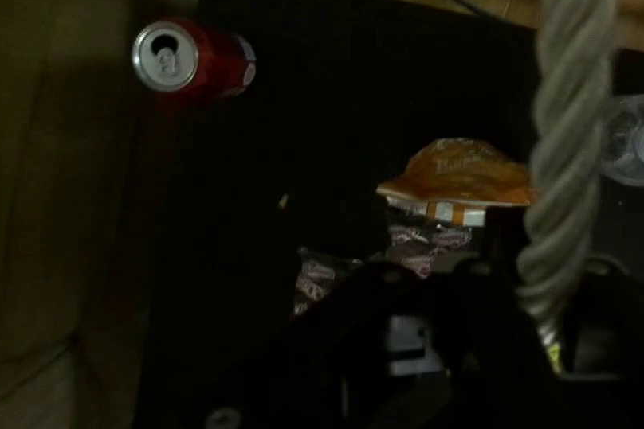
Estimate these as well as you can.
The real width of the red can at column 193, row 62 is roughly 2.2 inches.
